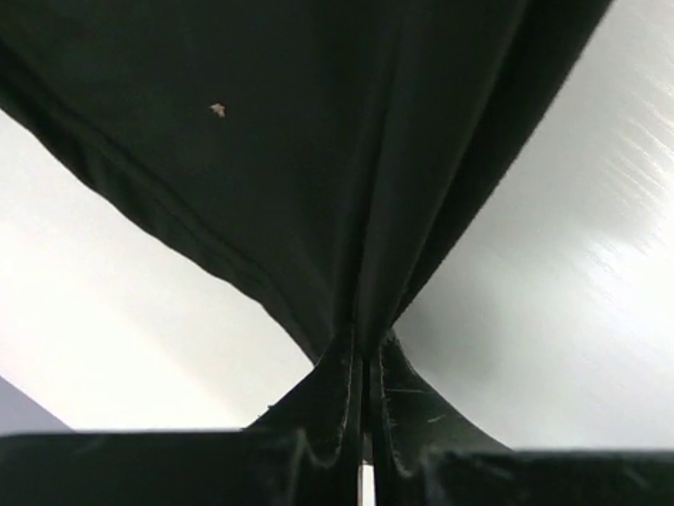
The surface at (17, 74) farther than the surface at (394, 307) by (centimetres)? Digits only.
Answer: 5.0
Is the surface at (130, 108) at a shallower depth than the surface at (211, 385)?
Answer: Yes
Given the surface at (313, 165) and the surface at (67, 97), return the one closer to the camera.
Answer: surface at (313, 165)
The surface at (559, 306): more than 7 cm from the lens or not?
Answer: Yes
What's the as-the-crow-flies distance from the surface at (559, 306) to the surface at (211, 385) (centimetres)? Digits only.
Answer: 15.9
